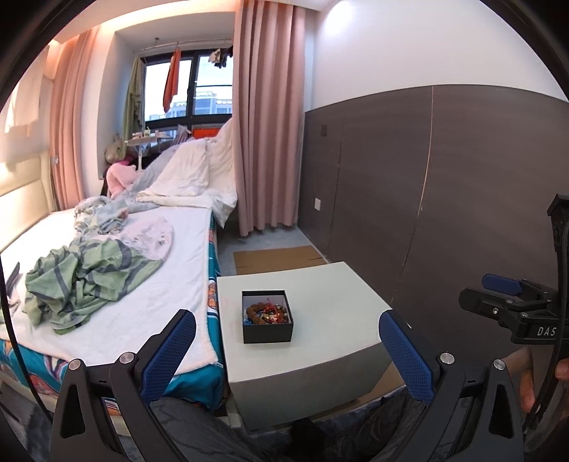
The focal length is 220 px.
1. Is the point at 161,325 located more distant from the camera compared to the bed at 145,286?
no
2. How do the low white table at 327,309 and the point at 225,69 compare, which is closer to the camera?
the low white table at 327,309
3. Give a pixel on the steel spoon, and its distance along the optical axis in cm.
no steel spoon in view
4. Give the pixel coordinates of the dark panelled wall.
445,195
